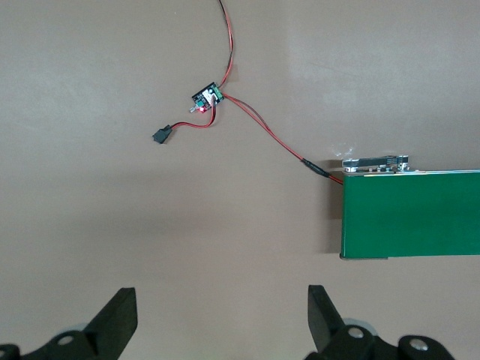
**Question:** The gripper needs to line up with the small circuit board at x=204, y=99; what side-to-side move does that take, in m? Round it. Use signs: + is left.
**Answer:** 0.06

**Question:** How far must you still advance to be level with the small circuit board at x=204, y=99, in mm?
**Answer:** 374

